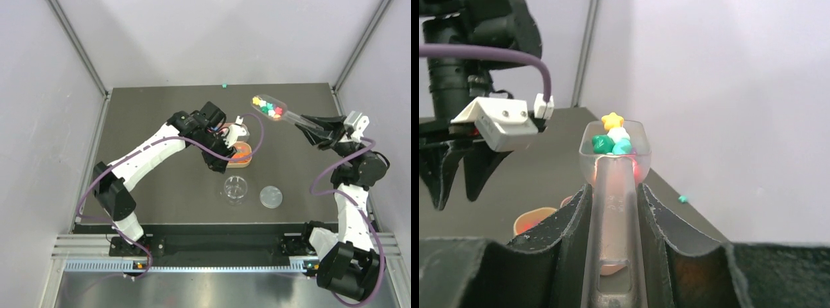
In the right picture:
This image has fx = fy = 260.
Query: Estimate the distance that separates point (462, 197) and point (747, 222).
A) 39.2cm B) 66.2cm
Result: B
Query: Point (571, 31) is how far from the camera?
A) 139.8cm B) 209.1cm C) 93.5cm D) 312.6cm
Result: C
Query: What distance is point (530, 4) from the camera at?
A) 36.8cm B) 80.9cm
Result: B
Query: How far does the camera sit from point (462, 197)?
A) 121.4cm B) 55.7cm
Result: B
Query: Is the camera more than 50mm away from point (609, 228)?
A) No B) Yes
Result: B
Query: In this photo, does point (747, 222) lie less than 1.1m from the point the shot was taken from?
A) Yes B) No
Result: A
